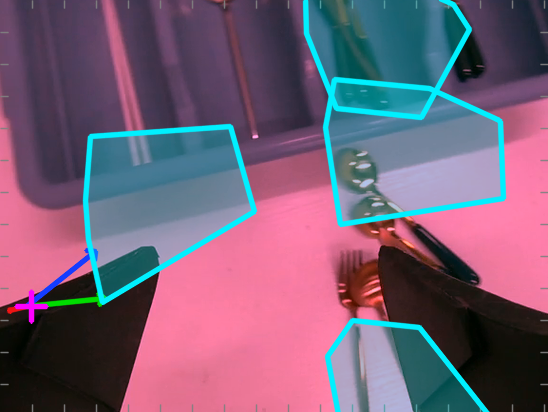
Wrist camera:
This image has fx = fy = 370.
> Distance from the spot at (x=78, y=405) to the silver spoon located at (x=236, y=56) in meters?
approximately 0.368 m
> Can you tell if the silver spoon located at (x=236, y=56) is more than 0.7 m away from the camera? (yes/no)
no
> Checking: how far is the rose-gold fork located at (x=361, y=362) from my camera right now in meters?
approximately 0.356 m
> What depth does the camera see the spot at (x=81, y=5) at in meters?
approximately 0.400 m
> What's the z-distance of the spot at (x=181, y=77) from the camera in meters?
approximately 0.332 m
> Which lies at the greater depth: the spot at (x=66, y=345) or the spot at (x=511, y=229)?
the spot at (x=511, y=229)
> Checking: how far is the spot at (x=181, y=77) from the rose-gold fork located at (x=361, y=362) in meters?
approximately 0.315 m
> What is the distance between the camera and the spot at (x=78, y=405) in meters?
approximately 0.092 m
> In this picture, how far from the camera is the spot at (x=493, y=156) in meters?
approximately 0.388 m
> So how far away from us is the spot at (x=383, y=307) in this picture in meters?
approximately 0.366 m
